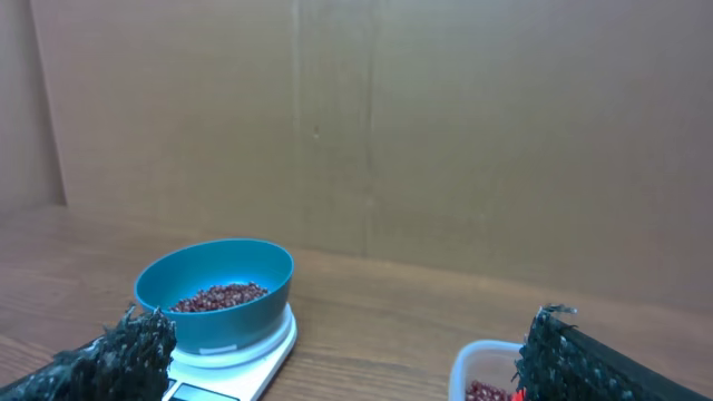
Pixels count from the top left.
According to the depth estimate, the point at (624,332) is 0.476 m from the camera.
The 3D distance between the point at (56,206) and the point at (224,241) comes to 0.754 m.
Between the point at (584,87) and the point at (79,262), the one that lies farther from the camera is the point at (79,262).
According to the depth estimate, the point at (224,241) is 0.480 m from the camera.
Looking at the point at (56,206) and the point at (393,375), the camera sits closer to the point at (393,375).
